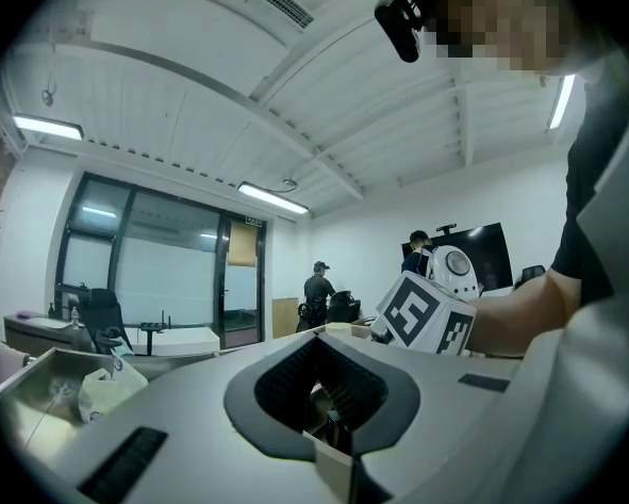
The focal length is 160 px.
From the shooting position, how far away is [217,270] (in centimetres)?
254.4

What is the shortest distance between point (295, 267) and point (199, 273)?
6.053 ft

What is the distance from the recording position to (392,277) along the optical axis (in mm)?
2370

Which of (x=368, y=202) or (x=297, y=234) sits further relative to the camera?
(x=297, y=234)

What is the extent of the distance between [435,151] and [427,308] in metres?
2.788

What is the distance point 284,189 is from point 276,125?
4.757ft

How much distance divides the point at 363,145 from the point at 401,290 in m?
2.318

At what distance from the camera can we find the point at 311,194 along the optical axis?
3.057 meters

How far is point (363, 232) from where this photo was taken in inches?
110.65

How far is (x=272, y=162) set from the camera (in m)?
2.128

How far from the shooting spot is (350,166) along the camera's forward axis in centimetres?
229.6

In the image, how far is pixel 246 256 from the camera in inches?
115.86

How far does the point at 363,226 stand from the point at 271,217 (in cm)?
185.9

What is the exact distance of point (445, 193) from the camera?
2.011 meters

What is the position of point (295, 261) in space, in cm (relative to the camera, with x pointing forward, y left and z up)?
(345.7, 41.6, -20.8)

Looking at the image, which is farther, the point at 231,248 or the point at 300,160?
the point at 231,248

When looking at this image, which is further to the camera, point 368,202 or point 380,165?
point 368,202

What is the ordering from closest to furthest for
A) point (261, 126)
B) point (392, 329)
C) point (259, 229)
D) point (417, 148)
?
point (392, 329), point (261, 126), point (417, 148), point (259, 229)

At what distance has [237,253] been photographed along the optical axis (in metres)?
2.842

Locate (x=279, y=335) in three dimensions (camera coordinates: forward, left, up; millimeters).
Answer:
(2837, 679, -1587)

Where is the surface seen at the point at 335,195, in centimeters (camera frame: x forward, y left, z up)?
(308.1, -42.0, 112.9)

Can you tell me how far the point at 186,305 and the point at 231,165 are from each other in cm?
226.9

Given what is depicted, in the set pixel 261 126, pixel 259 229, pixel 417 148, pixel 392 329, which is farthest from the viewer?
pixel 259 229
